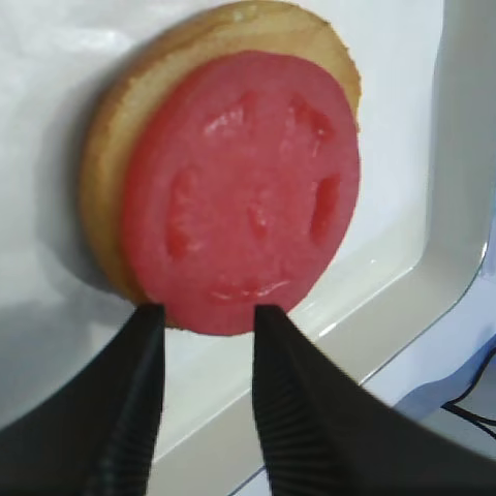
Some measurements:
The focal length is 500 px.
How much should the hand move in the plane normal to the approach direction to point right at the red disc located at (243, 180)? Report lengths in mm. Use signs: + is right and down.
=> [8, -32]
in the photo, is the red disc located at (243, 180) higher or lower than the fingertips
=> higher
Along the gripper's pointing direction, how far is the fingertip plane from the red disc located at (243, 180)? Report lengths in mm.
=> 27
